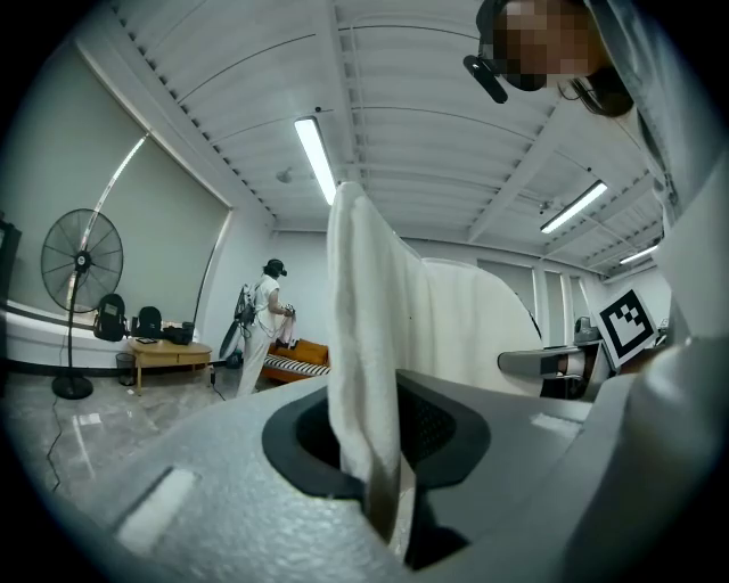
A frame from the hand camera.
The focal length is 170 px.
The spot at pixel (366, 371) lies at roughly 7.8 cm from the camera.
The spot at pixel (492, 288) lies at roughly 17.4 cm from the camera.
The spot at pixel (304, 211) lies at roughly 293.8 cm from the camera.
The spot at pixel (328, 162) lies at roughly 148.2 cm from the camera.
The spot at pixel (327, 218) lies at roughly 309.7 cm from the camera.
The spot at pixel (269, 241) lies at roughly 324.4 cm from the camera.
